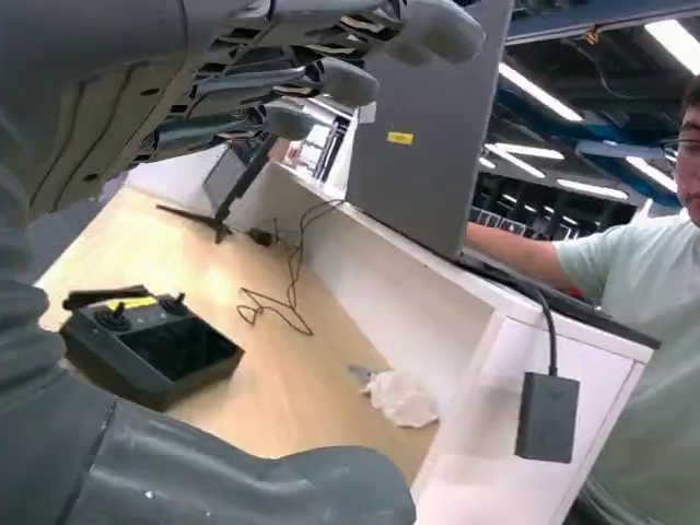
Input: what depth is the spot at (515, 326) at
Output: 39.9 cm.
Input: what depth is the spot at (113, 319) at
Output: 48.6 cm.
Input: what depth is the spot at (593, 432) at
Output: 46.2 cm.
Input: what depth is the spot at (569, 363) at
Output: 42.5 cm.
Input: what depth is the spot at (81, 349) at
Output: 45.1 cm.
